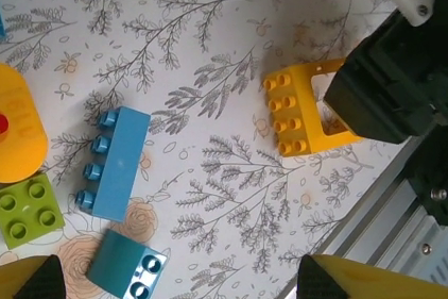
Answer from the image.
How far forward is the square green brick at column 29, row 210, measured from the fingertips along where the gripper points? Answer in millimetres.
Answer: 109 mm.
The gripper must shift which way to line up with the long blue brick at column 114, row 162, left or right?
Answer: I'm going with left.
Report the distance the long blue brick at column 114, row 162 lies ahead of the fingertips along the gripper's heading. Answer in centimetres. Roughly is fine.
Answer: Looks like 13 cm.
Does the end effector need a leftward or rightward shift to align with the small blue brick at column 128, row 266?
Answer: For the small blue brick at column 128, row 266, it's left.
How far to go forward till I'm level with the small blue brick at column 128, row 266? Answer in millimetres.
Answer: Approximately 105 mm.
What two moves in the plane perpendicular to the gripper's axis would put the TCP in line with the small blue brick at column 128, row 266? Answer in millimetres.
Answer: Move 27 mm left and 103 mm down.
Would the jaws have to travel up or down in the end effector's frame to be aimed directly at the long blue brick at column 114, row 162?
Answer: It's down.
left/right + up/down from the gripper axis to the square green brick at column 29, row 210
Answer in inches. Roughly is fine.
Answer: You'd move 3 in left and 3 in down.
